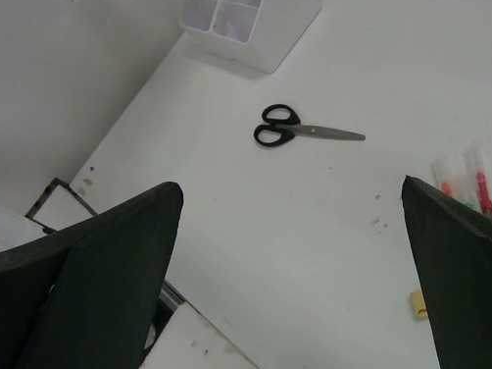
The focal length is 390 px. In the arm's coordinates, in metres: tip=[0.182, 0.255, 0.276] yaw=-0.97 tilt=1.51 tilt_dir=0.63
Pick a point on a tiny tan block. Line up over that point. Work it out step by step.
Tiny tan block: at (417, 309)
Going straight down, the gripper lands at: (430, 315)
Error right in the picture ≈ -0.009 m
Error up in the picture ≈ 0.004 m
Picture right, in the arm's axes = (cos(yaw), sin(yaw)) = (cos(-0.97), sin(-0.97)) = (0.565, -0.825)
Picture up, in the arm's axes = (-sin(yaw), cos(yaw)) = (0.825, 0.565)
Move = error right × picture right + error up × picture up = -0.009 × (0.565, -0.825) + 0.004 × (0.825, 0.565) = (-0.002, 0.010) m
Goal = tip + move = (0.182, 0.255) + (-0.002, 0.010) = (0.180, 0.265) m
Distance to move = √((-0.002)² + 0.010²) = 0.010 m
Lined up to begin with (within 0.02 m)? 0.010 < 0.02, so yes
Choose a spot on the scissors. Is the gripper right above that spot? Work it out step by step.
Scissors: at (288, 128)
Going straight down, the gripper lands at: (430, 315)
Error right in the picture ≈ -0.136 m
Error up in the picture ≈ 0.241 m
Picture right, in the arm's axes = (cos(yaw), sin(yaw)) = (cos(-0.97), sin(-0.97)) = (0.565, -0.825)
Picture up, in the arm's axes = (-sin(yaw), cos(yaw)) = (0.825, 0.565)
Move = error right × picture right + error up × picture up = -0.136 × (0.565, -0.825) + 0.241 × (0.825, 0.565) = (0.122, 0.248) m
Goal = tip + move = (0.182, 0.255) + (0.122, 0.248) = (0.304, 0.503) m
Distance to move = √(0.122² + 0.248²) = 0.276 m
Lined up (within 0.02 m)? 0.276 ≥ 0.02, so no
